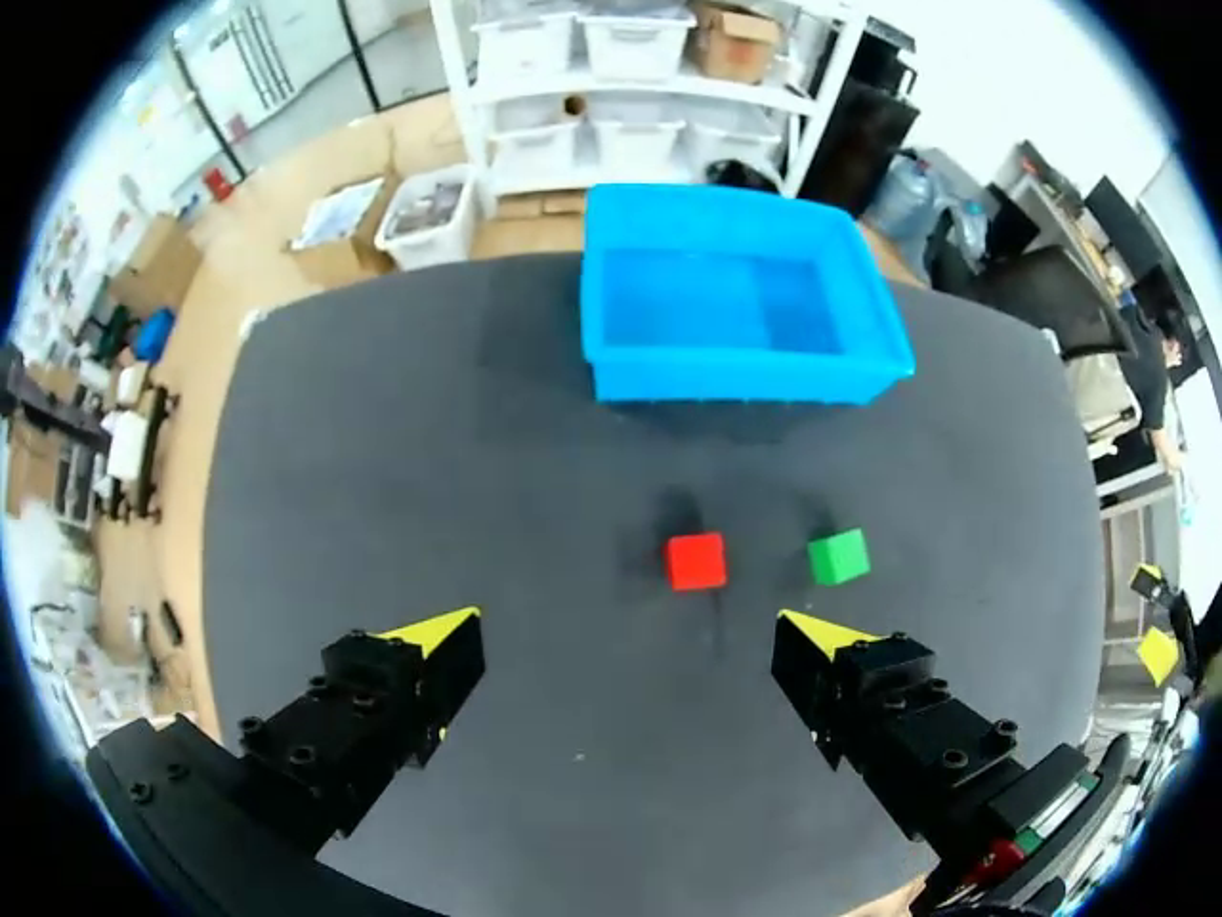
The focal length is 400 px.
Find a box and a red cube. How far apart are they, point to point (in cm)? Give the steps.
Box: pixel (736, 356), depth ≈ 21.9 cm
Red cube: pixel (697, 558), depth ≈ 22.9 cm
Gap in the image plane ≈ 11.9 cm
Depth gap = 22.9 - 21.9 = 1.0 cm
Straight-line distance = sqrt(gap in the image plane^2 + depth gap^2) = sqrt(11.9^2 + 1.0^2) = 11.9 cm
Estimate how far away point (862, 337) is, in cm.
27.5
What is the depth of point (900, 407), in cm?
29.7
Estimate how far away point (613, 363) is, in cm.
22.2
